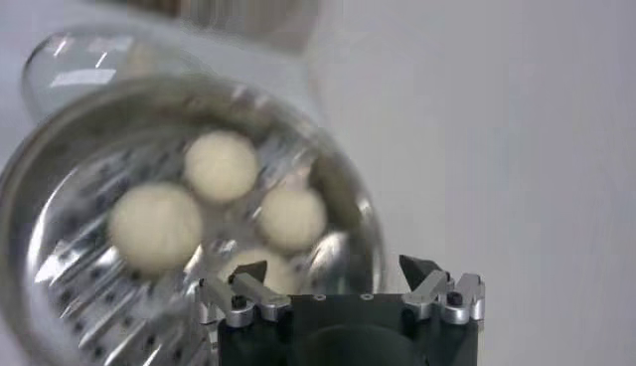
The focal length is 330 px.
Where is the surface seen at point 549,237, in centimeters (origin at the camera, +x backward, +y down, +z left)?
(-39.8, 5.9, -28.1)

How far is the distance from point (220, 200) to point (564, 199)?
0.40m

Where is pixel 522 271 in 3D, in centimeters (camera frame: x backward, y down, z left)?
(-42.0, 10.6, -26.1)

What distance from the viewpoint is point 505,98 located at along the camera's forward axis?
17.51 inches

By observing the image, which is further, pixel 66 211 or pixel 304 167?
pixel 304 167

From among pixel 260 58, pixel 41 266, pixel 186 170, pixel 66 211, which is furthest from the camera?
pixel 260 58

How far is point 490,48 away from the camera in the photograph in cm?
46.3

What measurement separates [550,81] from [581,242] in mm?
197

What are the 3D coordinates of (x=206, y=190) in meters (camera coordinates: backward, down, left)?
(-0.323, 0.001, 0.113)

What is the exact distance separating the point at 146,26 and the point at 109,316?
59.3 centimetres

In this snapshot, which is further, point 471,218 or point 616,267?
point 471,218

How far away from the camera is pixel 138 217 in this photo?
10.22 inches

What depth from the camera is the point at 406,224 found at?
0.57 meters

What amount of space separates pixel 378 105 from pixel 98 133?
1.565 ft

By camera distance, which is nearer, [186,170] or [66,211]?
[66,211]

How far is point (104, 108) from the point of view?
273 mm

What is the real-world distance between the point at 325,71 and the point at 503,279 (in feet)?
1.88

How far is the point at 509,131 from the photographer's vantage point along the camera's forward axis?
440 millimetres

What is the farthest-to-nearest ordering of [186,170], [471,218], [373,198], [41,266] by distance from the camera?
[373,198] > [471,218] > [186,170] > [41,266]

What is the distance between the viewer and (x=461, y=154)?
49.5 centimetres

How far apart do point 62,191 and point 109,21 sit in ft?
1.55

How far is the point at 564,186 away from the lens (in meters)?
0.39

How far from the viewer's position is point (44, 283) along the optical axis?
23.7cm
